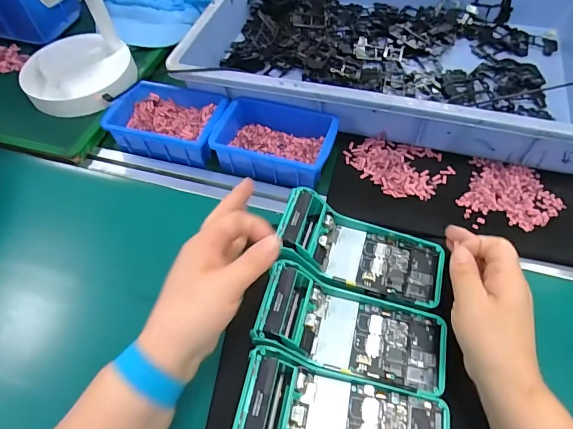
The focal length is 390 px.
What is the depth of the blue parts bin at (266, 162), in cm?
50.3
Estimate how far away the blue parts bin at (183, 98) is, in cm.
53.2
